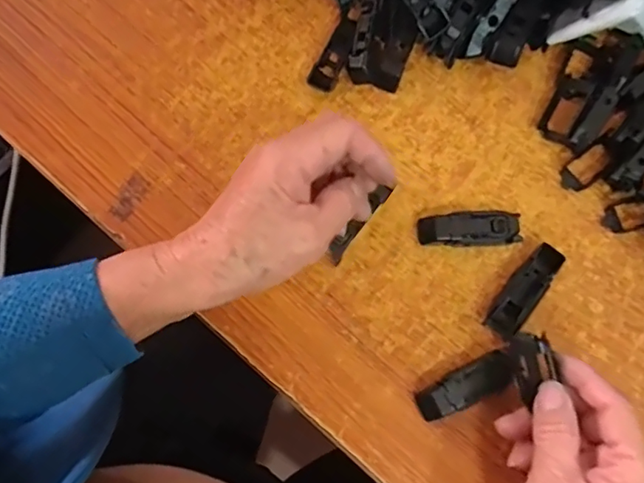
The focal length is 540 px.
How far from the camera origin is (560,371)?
308mm

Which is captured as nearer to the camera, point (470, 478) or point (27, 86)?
point (470, 478)

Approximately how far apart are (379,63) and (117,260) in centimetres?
21.7

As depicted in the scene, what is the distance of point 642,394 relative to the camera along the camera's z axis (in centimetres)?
34.9

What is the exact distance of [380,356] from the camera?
13.89 inches

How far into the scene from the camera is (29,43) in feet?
1.26

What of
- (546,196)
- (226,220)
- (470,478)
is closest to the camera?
(226,220)

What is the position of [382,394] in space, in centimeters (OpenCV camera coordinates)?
(3.9, 9.8, 34.8)

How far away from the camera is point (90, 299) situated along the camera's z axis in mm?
270

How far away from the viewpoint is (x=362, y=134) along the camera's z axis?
288mm

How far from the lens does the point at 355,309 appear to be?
1.178 ft

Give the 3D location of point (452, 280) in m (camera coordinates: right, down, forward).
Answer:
(0.087, 0.026, 0.363)

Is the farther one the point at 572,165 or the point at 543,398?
the point at 572,165

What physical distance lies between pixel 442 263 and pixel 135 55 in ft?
0.86

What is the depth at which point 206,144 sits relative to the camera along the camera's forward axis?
37.6cm

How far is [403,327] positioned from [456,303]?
0.04 metres

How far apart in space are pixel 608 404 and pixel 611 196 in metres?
0.15

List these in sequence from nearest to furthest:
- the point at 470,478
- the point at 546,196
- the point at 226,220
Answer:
the point at 226,220, the point at 470,478, the point at 546,196

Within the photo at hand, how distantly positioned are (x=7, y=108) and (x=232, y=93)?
155 mm

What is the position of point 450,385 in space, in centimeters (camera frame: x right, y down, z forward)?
(7.9, 8.8, 33.4)

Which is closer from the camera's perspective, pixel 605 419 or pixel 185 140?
pixel 605 419

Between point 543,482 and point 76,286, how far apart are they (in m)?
0.26

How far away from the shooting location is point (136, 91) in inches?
15.13
